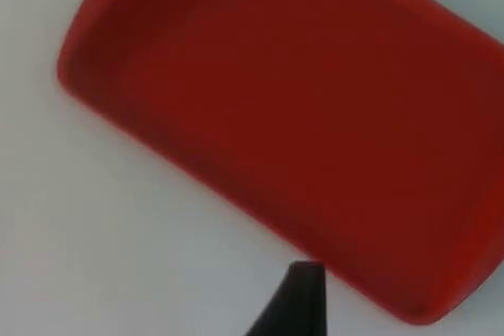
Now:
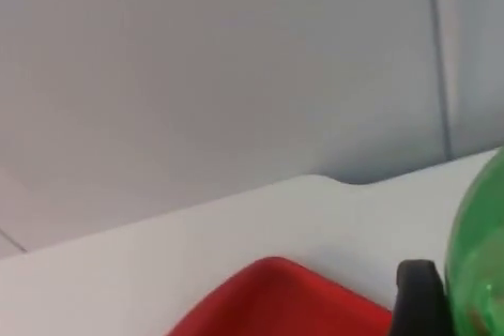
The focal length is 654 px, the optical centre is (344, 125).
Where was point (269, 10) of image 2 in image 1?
out of view
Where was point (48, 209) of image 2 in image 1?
out of view
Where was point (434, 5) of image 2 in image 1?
out of view
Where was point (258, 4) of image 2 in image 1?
out of view
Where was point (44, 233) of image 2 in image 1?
out of view
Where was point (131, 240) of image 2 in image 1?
out of view
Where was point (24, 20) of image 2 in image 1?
out of view
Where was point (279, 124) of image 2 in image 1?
out of view
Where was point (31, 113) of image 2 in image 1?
out of view
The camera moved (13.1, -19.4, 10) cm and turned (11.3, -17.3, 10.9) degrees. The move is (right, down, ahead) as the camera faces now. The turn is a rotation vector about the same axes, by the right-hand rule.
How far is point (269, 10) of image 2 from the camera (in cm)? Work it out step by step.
In image 1: out of view, so can't triangulate
Depth by eye: about 43.2 cm
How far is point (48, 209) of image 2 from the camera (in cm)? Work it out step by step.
In image 1: out of view, so can't triangulate
Depth by eye: about 54.2 cm
